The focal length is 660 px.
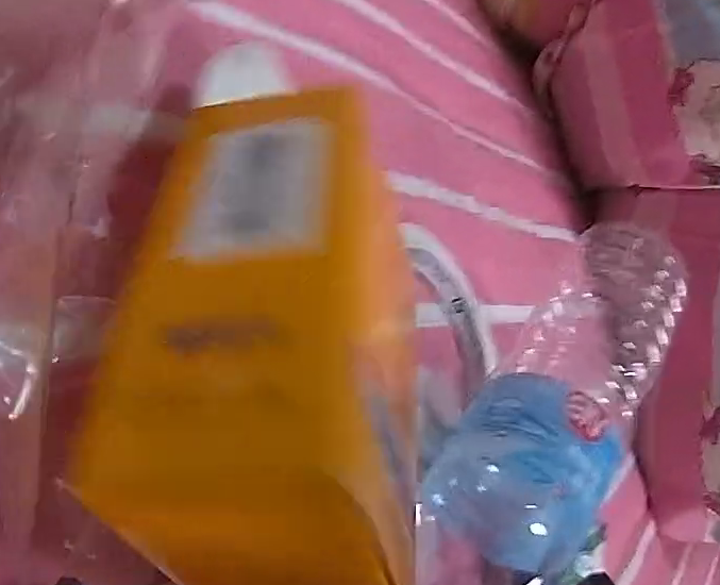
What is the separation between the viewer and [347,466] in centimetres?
9.3

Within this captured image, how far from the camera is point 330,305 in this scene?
0.373 feet

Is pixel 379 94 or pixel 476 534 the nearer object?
pixel 476 534

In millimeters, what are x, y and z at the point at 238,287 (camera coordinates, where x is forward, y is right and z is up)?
(120, -22, 1)

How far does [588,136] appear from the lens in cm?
57.8

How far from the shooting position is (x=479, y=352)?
298 mm

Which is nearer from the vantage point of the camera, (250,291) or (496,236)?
(250,291)

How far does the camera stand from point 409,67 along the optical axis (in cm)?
38.9

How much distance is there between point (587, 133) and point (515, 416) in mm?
444

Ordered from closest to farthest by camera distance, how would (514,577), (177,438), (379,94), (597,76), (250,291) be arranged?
(177,438) < (250,291) < (514,577) < (379,94) < (597,76)

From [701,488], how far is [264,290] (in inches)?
19.52

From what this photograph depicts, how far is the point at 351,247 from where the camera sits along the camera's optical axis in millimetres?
125

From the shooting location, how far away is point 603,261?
28.6cm

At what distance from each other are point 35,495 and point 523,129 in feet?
1.731

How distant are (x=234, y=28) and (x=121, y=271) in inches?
5.27

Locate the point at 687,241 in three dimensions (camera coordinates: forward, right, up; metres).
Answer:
(0.505, 0.275, 0.052)

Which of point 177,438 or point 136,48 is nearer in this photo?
point 177,438

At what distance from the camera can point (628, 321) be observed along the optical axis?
25.8 centimetres

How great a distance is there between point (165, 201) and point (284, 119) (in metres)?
0.039

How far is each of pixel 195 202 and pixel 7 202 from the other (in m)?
0.046

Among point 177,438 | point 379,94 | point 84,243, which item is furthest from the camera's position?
point 379,94

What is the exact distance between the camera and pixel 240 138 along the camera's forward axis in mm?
160

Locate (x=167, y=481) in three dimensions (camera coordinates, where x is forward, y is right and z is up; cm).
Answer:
(9.5, -3.0, -2.8)
